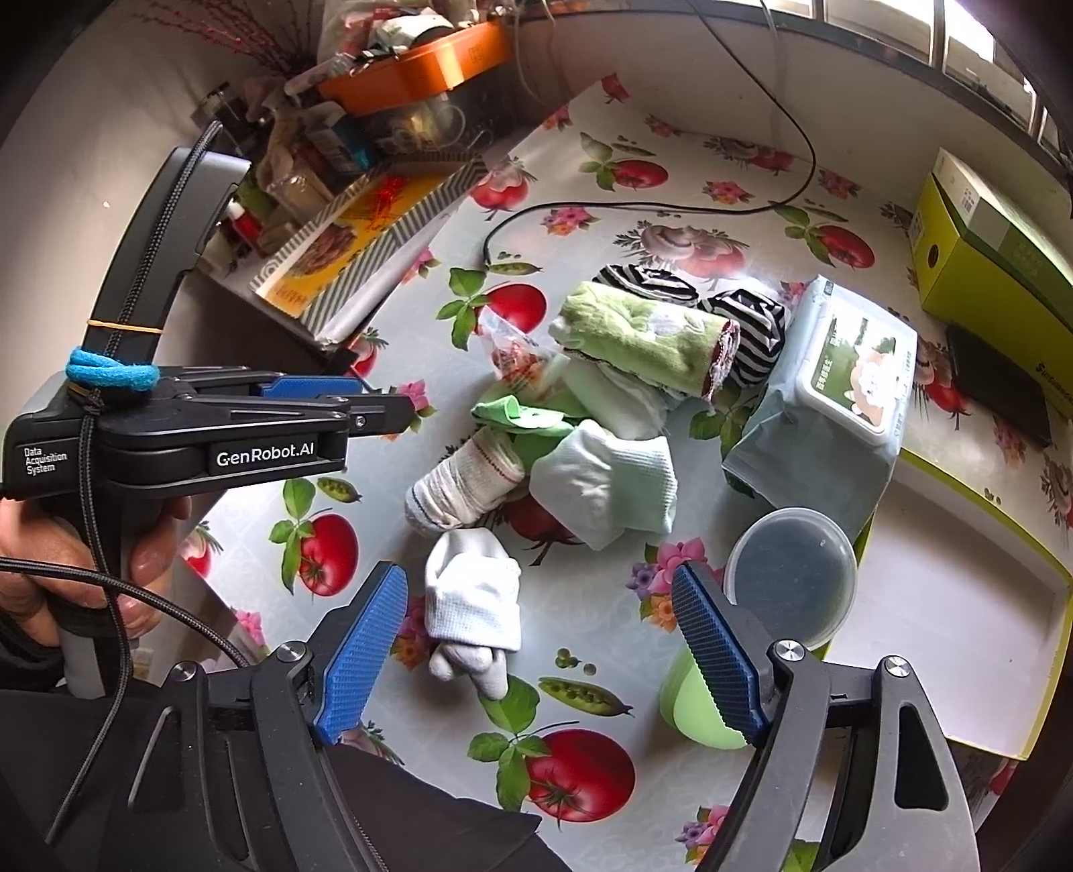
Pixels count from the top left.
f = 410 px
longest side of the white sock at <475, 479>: 3.1 in
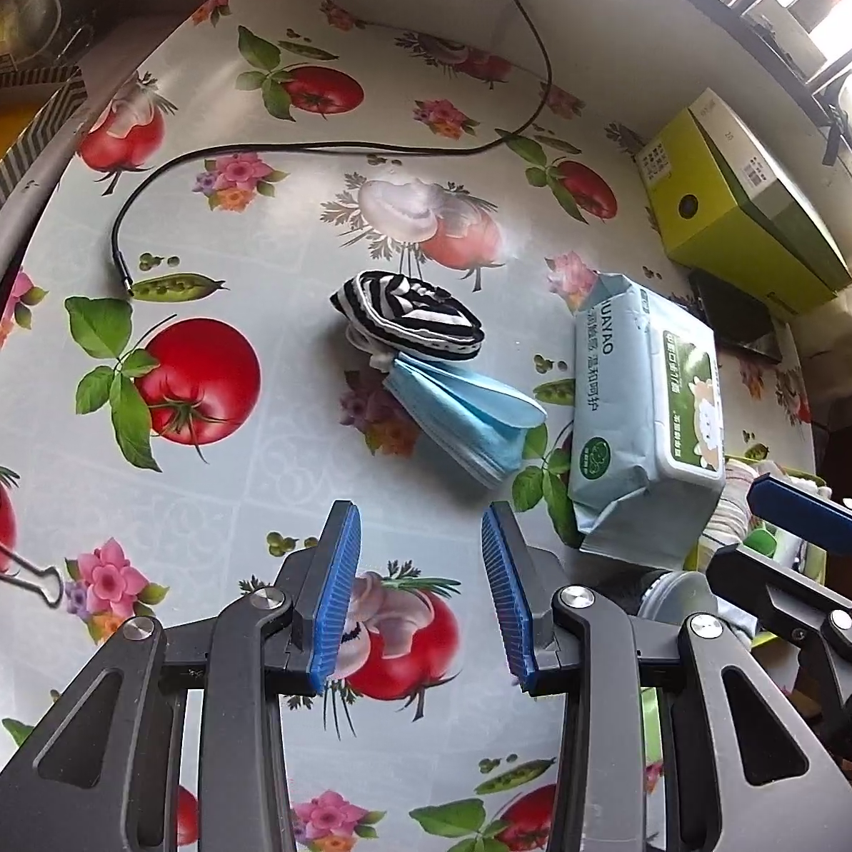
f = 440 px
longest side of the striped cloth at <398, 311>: 3.3 in
